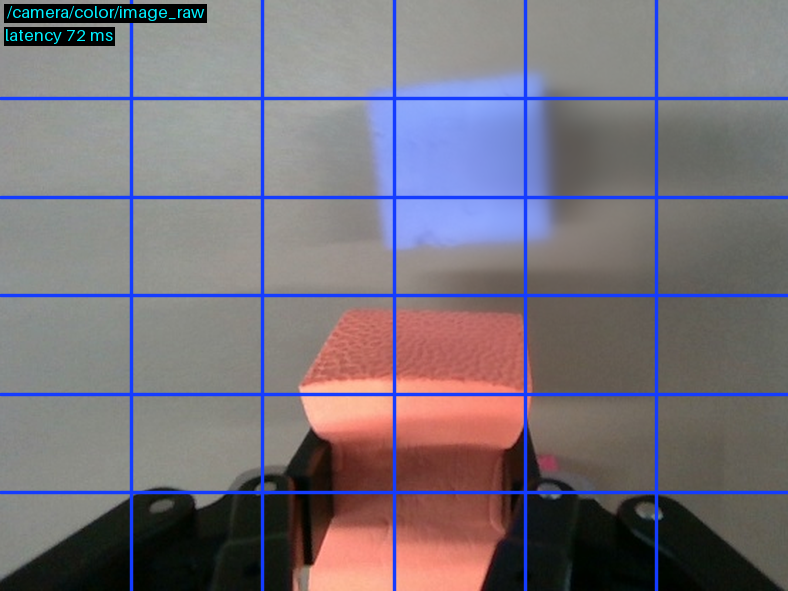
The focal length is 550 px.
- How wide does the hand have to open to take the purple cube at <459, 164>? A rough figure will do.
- 6 centimetres.
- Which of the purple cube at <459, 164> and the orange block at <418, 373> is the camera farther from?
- The purple cube.
